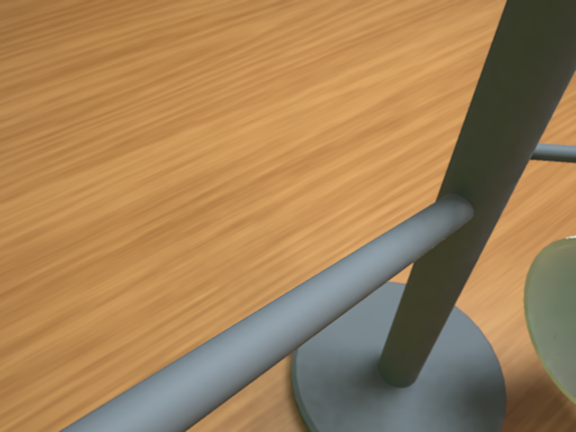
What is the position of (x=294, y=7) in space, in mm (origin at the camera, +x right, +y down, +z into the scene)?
(9, -263, 645)

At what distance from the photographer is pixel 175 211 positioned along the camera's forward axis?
41.9 cm

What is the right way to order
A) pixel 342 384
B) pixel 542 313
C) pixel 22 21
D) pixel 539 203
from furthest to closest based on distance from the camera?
pixel 22 21 > pixel 539 203 > pixel 342 384 > pixel 542 313

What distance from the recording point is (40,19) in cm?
61.4

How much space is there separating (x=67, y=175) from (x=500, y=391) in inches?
14.77

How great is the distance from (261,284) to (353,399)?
0.108 metres

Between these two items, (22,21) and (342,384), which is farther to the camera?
(22,21)

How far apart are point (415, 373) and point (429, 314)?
0.069m

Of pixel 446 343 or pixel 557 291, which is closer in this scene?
pixel 557 291

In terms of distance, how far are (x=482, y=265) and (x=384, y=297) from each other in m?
0.092

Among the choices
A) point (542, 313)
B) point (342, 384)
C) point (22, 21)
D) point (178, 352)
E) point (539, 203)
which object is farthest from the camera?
point (22, 21)

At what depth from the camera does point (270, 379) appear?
0.328 metres

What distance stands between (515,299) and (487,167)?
0.234 m

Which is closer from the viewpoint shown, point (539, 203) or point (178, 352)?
point (178, 352)

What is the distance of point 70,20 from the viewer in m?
0.614

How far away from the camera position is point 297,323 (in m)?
0.118

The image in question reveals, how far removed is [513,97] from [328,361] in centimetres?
21.6

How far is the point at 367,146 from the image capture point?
476 millimetres

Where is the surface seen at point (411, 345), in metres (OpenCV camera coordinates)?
(0.065, 0.068, 0.270)

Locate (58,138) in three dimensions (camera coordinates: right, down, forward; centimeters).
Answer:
(-21.3, -7.2, 47.5)

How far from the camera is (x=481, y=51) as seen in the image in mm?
587

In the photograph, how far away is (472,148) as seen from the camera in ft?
0.564

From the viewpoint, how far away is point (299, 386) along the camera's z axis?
1.019 feet
